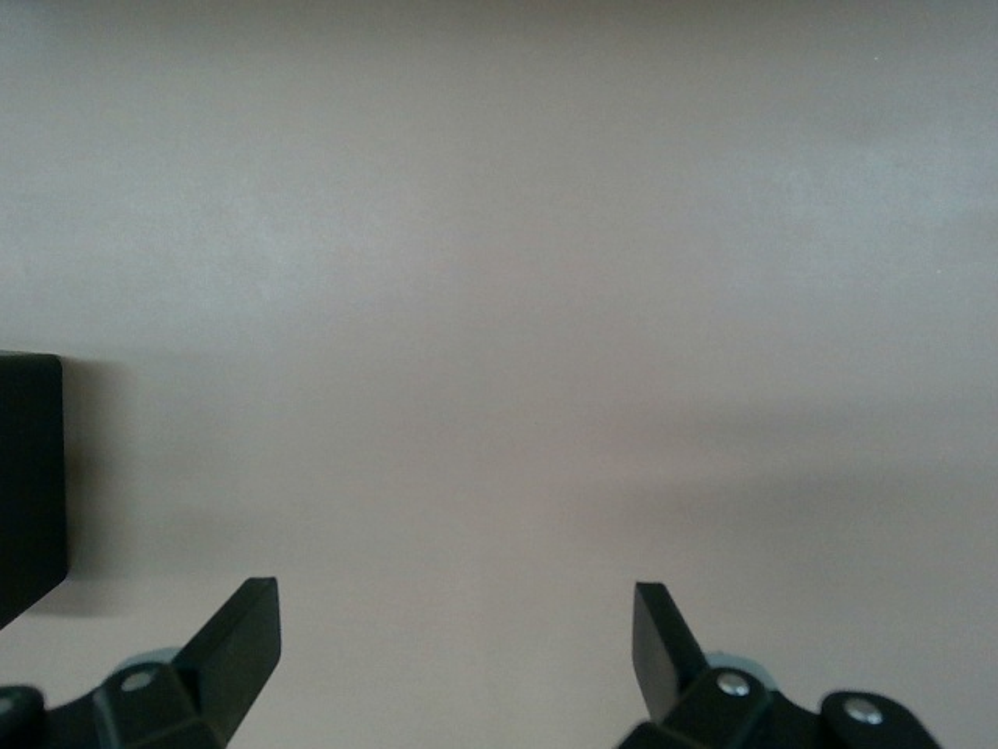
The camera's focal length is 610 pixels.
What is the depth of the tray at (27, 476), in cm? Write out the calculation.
Actual size ≈ 22.3 cm
Edge pixels: (35, 354), (35, 603)
Size in pixels = 603 - 354 = 249 px
Depth = focal length × actual size / size in pixels = 610 × 22.3 / 249 = 54.6 cm
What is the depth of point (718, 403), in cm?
55.2
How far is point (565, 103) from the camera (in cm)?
52.9
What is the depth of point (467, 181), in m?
0.54
